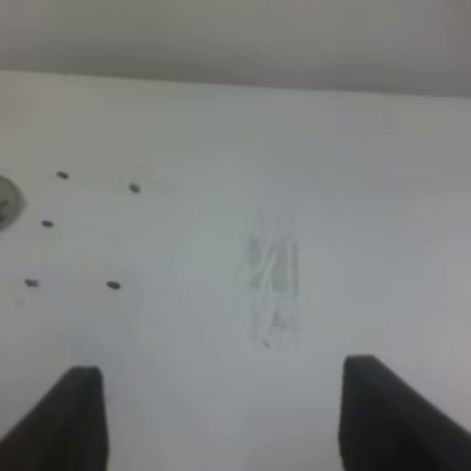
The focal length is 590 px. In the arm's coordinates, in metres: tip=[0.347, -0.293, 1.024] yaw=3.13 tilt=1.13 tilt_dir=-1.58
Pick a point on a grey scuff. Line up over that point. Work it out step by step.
Grey scuff: pixel (274, 280)
Going straight down, the gripper lands: below the image
Offset right in the image ≈ 0.066 m
Offset up in the image ≈ 0.271 m
Image right, in the arm's axes = (cos(yaw), sin(yaw)) = (cos(3.13), sin(3.13)) = (-1.000, 0.012)
Image up, in the arm's axes = (-sin(yaw), cos(yaw)) = (-0.012, -1.000)
Move = offset right × image right + offset up × image up = 0.066 × (-1.000, 0.012) + 0.271 × (-0.012, -1.000) = (-0.069, -0.270) m
Target = tip + move = (0.347, -0.293) + (-0.069, -0.270) = (0.278, -0.563) m
Length of the move = √((-0.069)² + (-0.270)²) = 0.279 m
Lined up already (within 0.02 m)? 0.279 ≥ 0.02, so no
